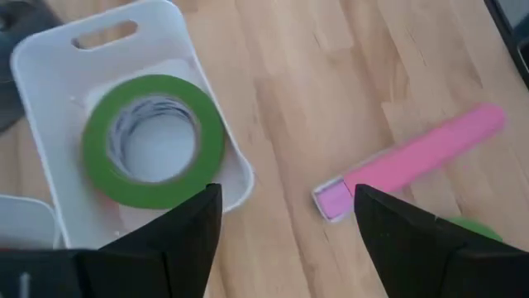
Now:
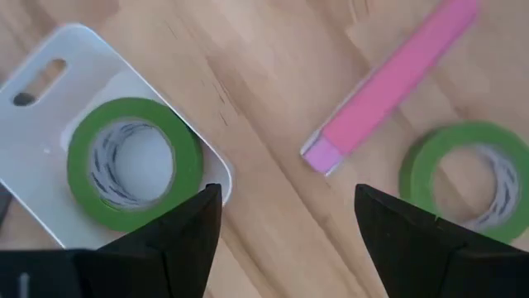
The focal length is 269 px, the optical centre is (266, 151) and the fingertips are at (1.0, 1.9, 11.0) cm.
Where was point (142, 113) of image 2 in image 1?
[185, 97]
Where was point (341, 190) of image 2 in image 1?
[337, 247]
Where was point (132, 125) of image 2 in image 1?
[168, 105]
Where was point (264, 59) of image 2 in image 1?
[305, 100]
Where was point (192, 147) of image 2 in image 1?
[218, 145]
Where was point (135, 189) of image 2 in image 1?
[136, 168]
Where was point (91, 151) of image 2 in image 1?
[120, 111]
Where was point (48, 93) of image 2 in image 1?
[104, 48]
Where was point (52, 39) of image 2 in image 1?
[142, 4]
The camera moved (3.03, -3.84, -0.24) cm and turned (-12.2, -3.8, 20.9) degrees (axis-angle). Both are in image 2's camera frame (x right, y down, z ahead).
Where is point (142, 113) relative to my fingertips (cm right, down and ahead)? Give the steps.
Same point in image 1: (185, 97)
Lens distortion: small
Corrected for the turn = (185, 97) rotated by (12.2, 3.8, -20.9) degrees = (175, 68)
Shift in y = 68 - 113 = -45 px
Pixels from centre = 68 - 151 = -83 px
Depth = (focal length × move down - pixels from centre × move ahead) / shift = (269 × (-3.84) - (-83) × (-0.24)) / (-45) = (-1032.96 - 19.92) / (-45) = -1052.88 / (-45) = 23.4 cm
Right of the camera = (x - centre x) × depth / focal length = (142 - 266) × 23.4 / 269 = -10.8 cm
Down from the camera = (y - centre y) × depth / focal length = (113 - 151) × 23.4 / 269 = -3.3 cm
Offset = (right, down, depth) - fingertips = (-10.8, -3.3, 23.4) - (1.0, 1.9, 11.0) = (-11.8, -5.2, 12.4) cm
Between the fingers? no
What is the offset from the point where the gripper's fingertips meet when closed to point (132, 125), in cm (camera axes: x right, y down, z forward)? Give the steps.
Same point in image 1: (168, 105)
Lens distortion: small
Corrected for the turn = (168, 105) rotated by (12.2, 3.8, -20.9) degrees = (163, 83)
Shift in y = 83 - 125 = -42 px
Pixels from centre = 83 - 151 = -68 px
Depth = (focal length × move down - pixels from centre × move ahead) / shift = (269 × (-3.84) - (-68) × (-0.24)) / (-42) = (-1032.96 - 16.32) / (-42) = -1049.28 / (-42) = 25.0 cm
Right of the camera ≈ -12.6 cm
Down from the camera ≈ -2.5 cm
Offset = (right, down, depth) - fingertips = (-12.6, -2.5, 25.0) - (1.0, 1.9, 11.0) = (-13.6, -4.4, 14.0) cm
Between the fingers? no
